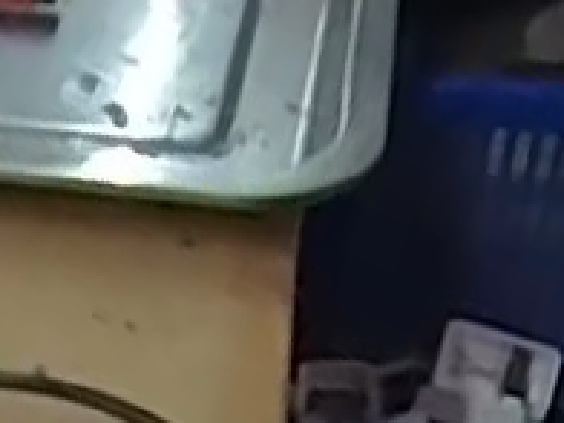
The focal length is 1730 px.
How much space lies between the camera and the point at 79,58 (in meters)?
0.59

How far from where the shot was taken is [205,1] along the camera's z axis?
61.7 cm

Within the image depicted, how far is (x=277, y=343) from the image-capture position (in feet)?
1.63

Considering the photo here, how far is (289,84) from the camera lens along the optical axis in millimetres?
577

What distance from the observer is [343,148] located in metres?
0.52

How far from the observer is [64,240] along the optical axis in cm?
49.3

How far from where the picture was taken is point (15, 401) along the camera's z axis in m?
0.43

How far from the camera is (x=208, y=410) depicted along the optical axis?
47.4 cm

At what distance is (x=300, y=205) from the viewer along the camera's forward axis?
0.51 meters
